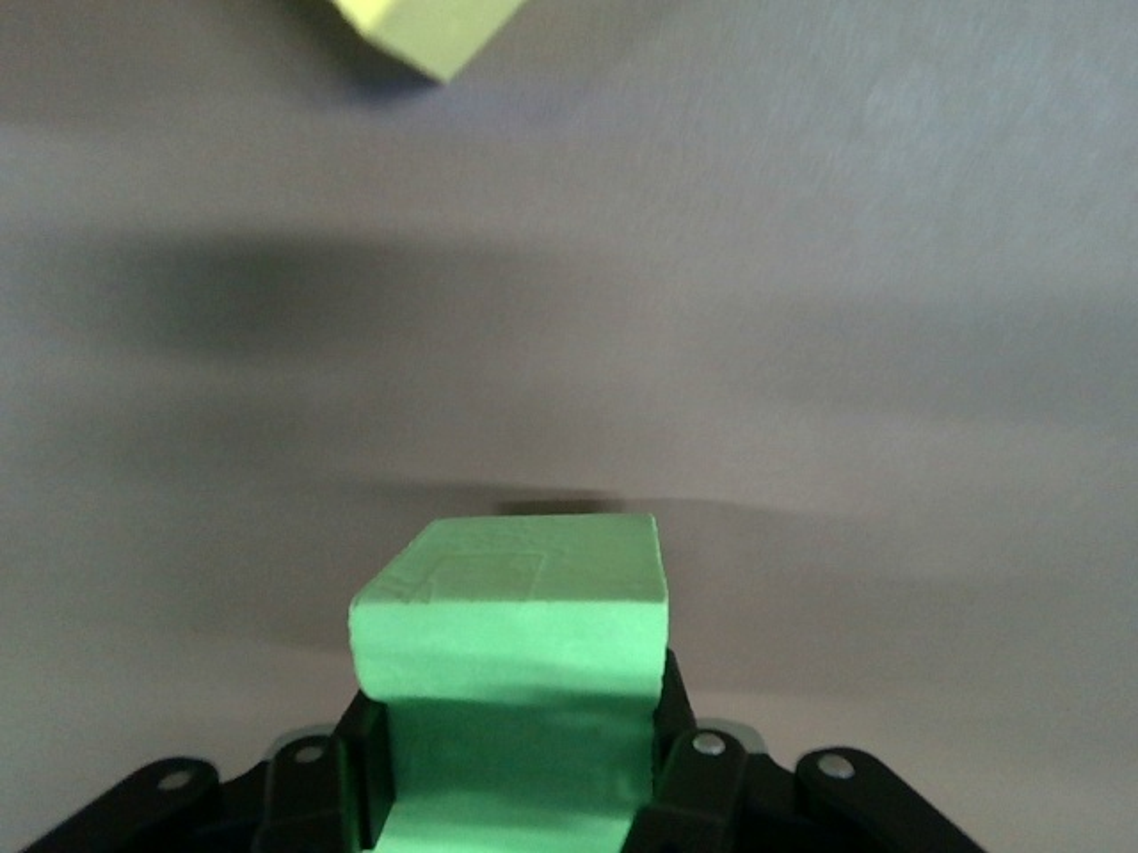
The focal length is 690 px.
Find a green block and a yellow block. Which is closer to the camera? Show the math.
Green block: at (511, 635), depth ≈ 12.3 cm
Yellow block: at (436, 36), depth ≈ 14.9 cm
Compare the depths: 12.3 < 14.9
Answer: green block
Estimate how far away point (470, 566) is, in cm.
14.2
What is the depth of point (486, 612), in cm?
12.2
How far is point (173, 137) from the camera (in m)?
0.179
